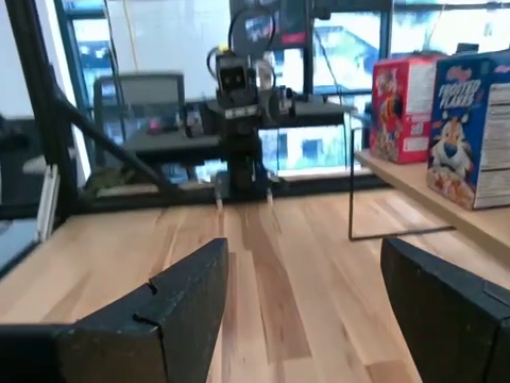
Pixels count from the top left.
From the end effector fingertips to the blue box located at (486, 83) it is 22.8 cm.
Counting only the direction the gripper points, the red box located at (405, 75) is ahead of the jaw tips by 32.9 cm.
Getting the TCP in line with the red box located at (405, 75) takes 14.1 cm right and 4.3 cm up.
